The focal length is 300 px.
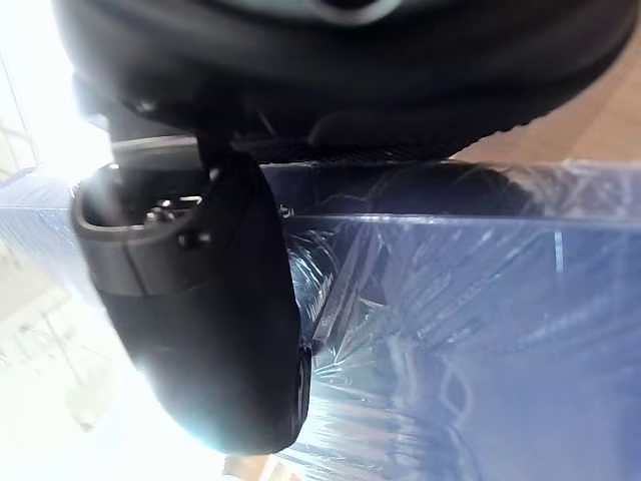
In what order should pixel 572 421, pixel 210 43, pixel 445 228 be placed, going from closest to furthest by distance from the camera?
pixel 210 43, pixel 445 228, pixel 572 421

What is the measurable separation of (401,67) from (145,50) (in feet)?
0.11

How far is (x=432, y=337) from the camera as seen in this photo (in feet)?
0.26

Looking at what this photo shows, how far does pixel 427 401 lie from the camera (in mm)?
94

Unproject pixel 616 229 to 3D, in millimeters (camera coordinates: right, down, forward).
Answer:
(53, -3, 55)

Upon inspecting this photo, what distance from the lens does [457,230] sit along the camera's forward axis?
6.1 centimetres

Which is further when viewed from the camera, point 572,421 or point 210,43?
point 572,421

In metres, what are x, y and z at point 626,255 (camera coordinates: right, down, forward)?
(0.062, 0.002, 0.062)

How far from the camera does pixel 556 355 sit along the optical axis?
0.07 m

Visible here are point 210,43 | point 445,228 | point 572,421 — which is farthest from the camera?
point 572,421

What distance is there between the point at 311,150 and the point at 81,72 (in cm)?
3.8

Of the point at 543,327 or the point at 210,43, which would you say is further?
the point at 543,327

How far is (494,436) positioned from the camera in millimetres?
95

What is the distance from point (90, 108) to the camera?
4.6cm

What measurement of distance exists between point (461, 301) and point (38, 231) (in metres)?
0.18

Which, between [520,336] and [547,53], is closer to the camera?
[547,53]

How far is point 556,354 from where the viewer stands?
7.1 cm

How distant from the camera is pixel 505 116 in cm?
5.2

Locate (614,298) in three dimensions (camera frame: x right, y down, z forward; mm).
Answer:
(58, 11, 61)

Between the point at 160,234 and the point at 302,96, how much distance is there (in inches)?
1.09

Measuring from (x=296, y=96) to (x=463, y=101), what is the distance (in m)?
0.03

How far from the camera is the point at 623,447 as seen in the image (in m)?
0.08
